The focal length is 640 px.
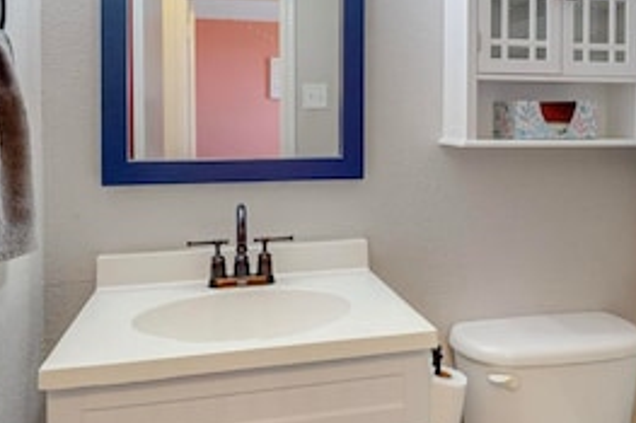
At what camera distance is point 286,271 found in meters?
1.67

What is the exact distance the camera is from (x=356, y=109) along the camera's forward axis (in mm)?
1628

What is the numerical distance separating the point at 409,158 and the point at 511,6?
0.48 m

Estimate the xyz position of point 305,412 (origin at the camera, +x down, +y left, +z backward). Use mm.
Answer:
(357, 8, -1258)

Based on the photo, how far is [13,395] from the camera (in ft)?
4.68

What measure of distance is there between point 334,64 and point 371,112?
16cm

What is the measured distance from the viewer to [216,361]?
1.20 m

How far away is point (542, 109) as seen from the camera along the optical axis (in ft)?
5.38

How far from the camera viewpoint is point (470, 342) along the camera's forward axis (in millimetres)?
1622

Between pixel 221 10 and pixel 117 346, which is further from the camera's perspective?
pixel 221 10

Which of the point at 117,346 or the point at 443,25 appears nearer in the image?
the point at 117,346

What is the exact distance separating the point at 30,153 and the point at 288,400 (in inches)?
24.1

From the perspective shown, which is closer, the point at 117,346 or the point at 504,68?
the point at 117,346

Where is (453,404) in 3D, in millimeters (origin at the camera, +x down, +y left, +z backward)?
(399, -296, -1387)

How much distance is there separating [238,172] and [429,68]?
560mm

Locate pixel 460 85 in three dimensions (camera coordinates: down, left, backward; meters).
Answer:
(-0.32, -0.37, -1.56)

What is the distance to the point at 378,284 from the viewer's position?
62.0 inches

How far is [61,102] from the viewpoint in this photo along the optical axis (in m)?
1.58

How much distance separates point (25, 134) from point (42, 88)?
512mm

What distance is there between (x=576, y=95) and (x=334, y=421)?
3.63 ft

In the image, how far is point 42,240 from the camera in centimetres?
161
